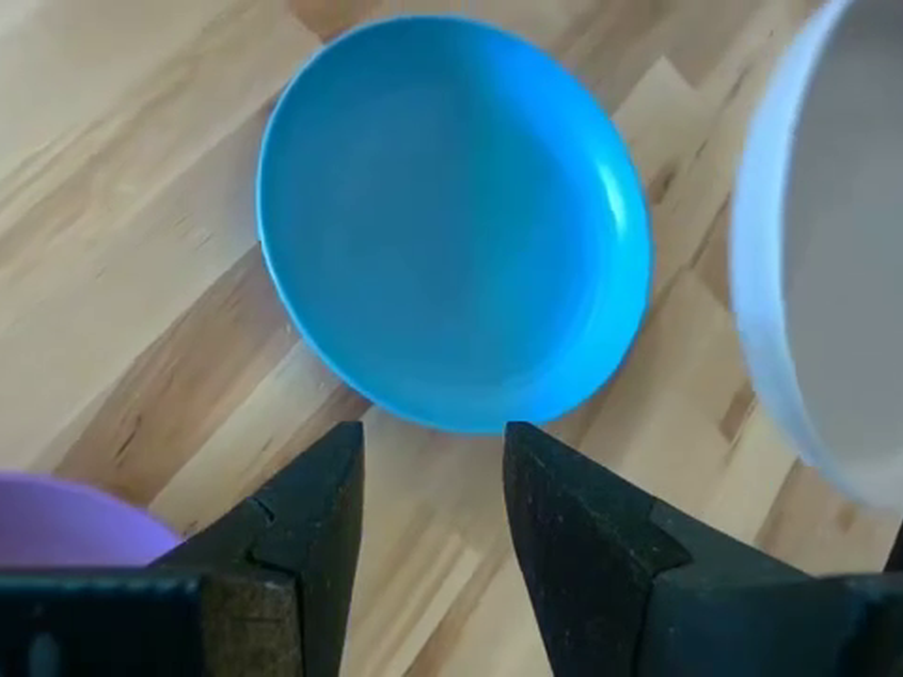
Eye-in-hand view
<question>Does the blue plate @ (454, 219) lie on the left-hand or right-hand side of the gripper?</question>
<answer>right</answer>
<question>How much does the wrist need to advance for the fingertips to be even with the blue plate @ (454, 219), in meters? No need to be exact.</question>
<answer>0.21 meters from the fingertips.</answer>
